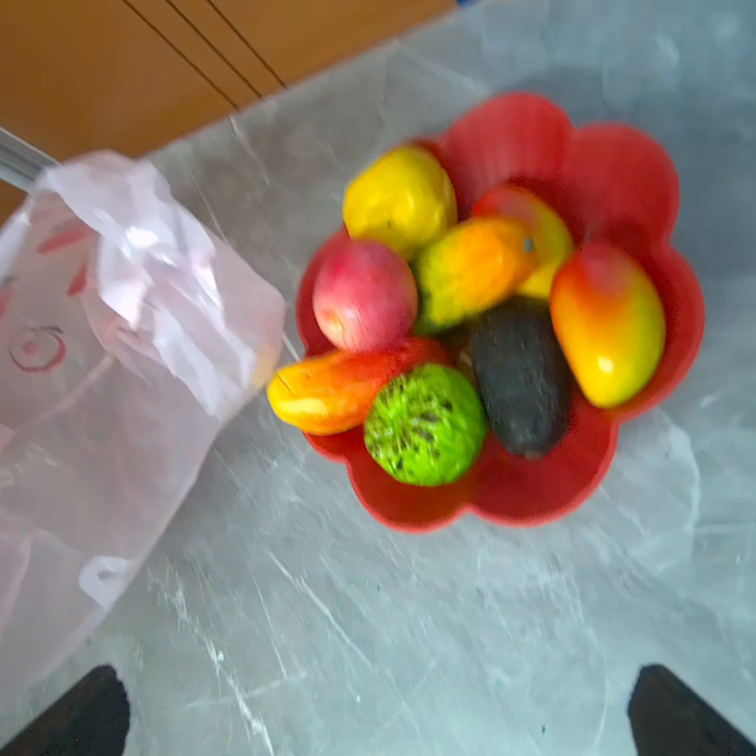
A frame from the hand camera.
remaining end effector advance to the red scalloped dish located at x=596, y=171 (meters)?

Approximately 0.251 m

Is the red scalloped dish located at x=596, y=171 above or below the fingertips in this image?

Above

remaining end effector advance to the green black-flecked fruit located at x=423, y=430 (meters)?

Approximately 0.173 m

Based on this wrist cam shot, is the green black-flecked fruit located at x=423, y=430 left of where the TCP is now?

No

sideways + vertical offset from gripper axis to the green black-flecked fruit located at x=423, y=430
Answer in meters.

Right by 0.024 m, then down by 0.044 m

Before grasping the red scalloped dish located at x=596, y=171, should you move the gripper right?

Yes

